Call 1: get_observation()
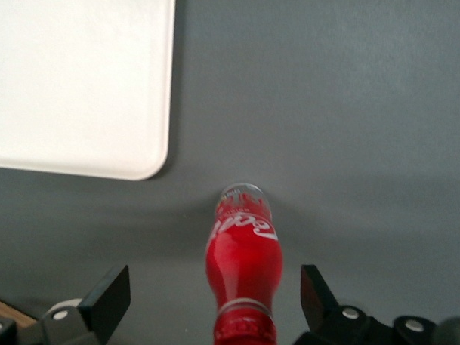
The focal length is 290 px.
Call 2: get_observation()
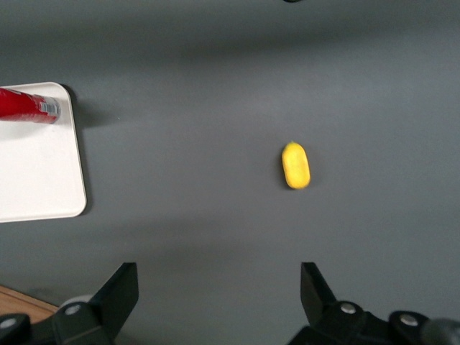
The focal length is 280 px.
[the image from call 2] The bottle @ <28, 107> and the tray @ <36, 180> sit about 178 mm from each other.
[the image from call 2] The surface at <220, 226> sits 568 mm from the camera.
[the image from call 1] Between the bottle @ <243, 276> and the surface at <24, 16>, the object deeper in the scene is the surface at <24, 16>.
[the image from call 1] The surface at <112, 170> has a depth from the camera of 290 mm.
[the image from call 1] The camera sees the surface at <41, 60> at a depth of 267 mm.
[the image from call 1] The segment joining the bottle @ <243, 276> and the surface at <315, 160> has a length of 169 mm.
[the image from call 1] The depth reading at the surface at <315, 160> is 288 mm.
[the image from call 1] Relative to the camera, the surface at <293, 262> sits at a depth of 312 mm.
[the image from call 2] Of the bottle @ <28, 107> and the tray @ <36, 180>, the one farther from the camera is the tray.
